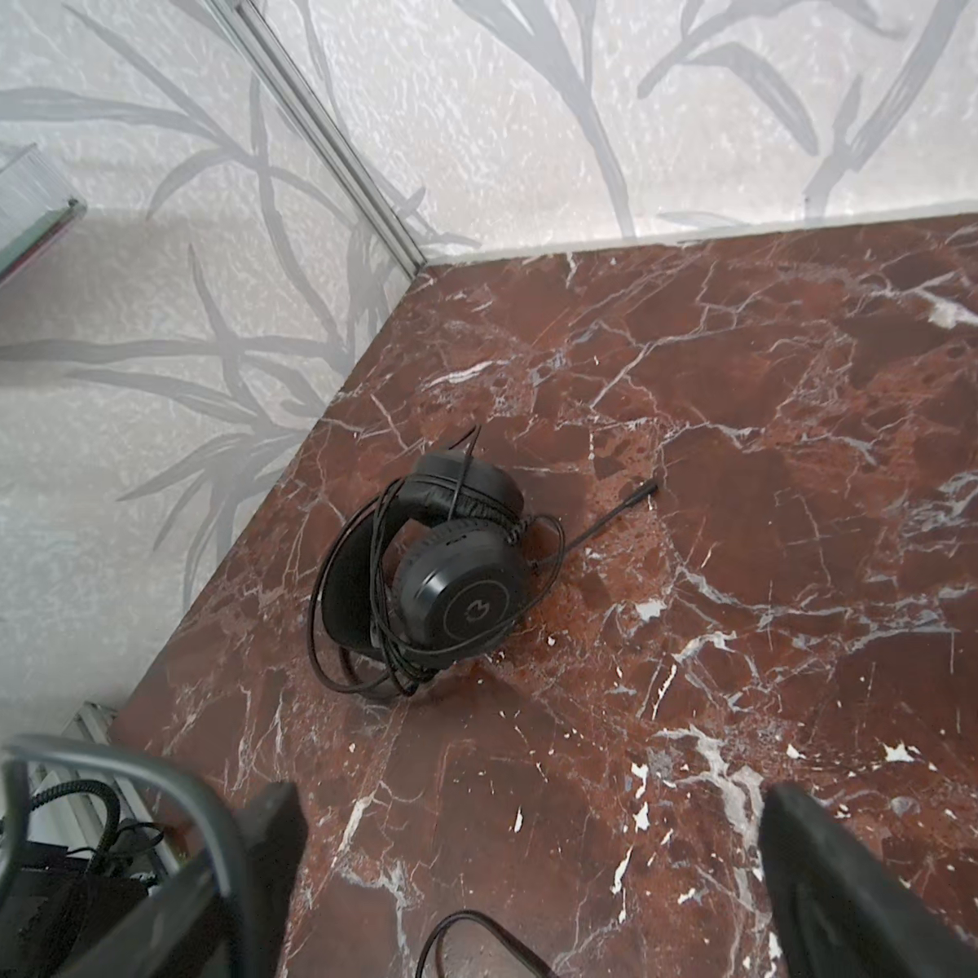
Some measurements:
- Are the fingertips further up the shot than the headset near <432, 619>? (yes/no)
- No
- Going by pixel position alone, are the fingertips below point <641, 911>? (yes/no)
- No
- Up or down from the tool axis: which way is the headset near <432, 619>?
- Down
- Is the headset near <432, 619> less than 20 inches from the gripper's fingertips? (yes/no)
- Yes
